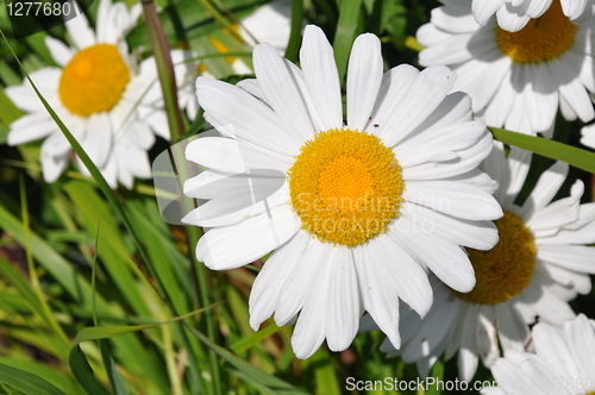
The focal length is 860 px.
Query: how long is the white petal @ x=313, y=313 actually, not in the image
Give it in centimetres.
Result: Approximately 2 centimeters.
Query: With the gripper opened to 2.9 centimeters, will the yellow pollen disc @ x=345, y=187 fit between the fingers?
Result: Yes.
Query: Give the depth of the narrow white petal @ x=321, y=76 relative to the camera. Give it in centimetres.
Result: Approximately 13 centimeters.
